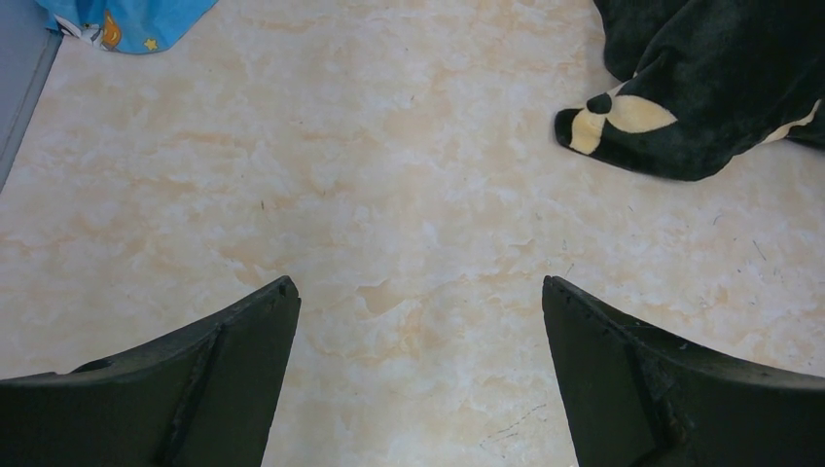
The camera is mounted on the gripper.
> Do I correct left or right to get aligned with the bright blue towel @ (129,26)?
left
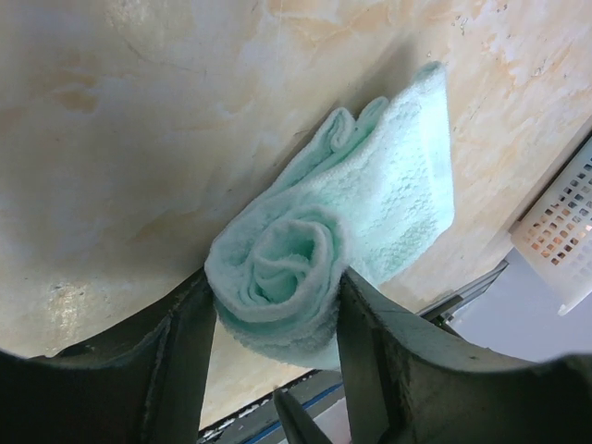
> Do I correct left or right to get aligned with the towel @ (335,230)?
right
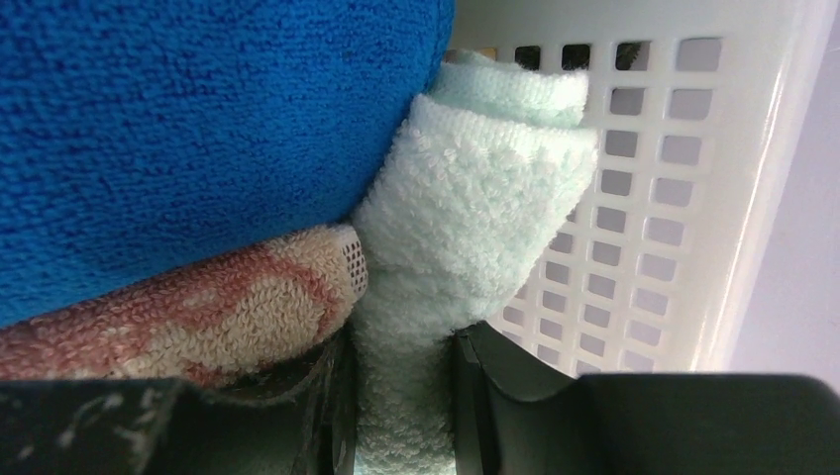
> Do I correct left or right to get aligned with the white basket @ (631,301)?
right
